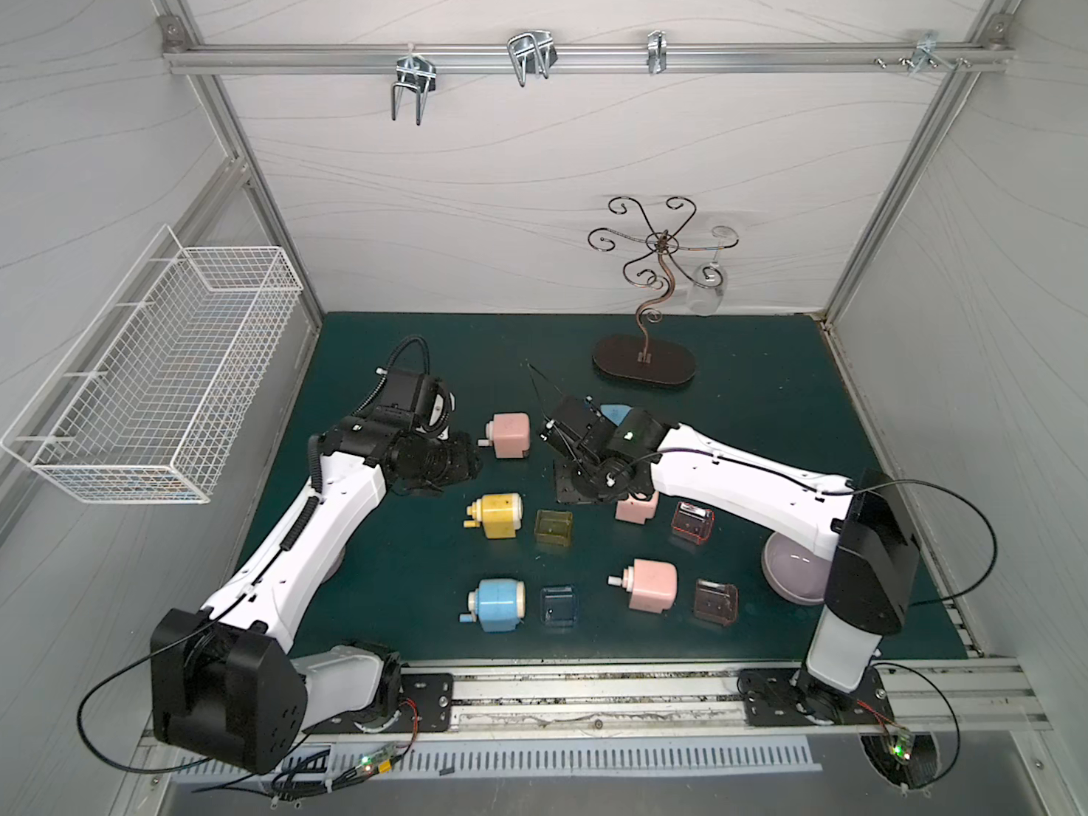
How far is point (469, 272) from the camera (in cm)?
116.8
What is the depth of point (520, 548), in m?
0.902
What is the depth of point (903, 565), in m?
0.486
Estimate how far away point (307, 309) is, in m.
1.210
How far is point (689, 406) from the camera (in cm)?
110.5
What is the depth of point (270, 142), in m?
0.947
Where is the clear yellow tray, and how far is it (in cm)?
(554, 529), 91.6 cm
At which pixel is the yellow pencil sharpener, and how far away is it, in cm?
(500, 515), 85.6 cm
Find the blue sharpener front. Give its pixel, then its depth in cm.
(498, 604), 75.9 cm
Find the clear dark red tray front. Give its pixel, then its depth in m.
(716, 602), 0.834 m
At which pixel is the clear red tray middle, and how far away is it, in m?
(690, 523), 0.916 m
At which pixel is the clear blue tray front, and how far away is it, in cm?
(559, 609), 83.5 cm
